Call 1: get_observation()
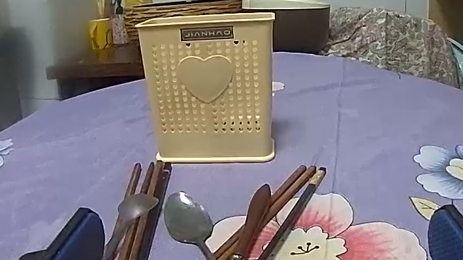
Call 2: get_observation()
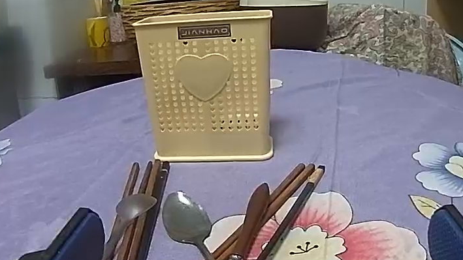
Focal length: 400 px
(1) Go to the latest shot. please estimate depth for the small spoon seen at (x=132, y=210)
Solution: 12.6 inches
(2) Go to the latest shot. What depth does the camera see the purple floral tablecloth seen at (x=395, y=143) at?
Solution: 17.8 inches
